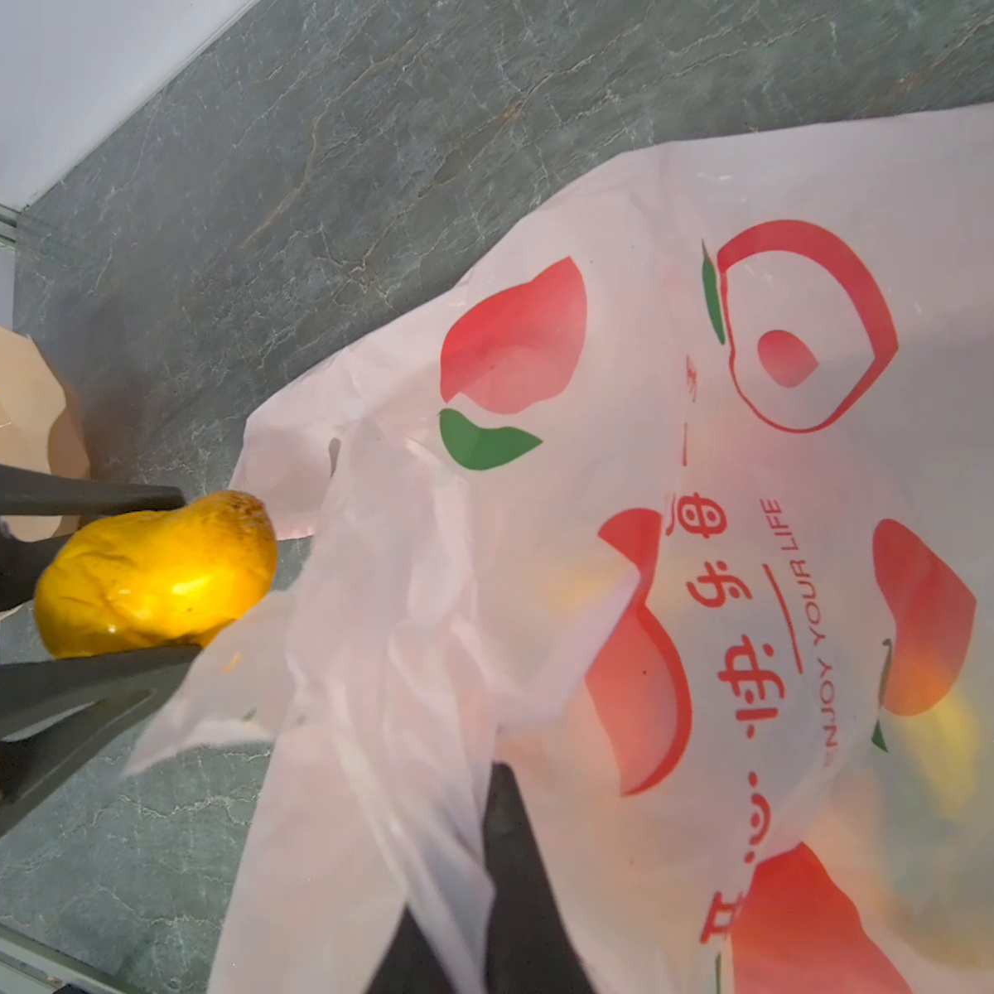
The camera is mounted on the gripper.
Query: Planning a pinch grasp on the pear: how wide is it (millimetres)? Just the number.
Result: 39
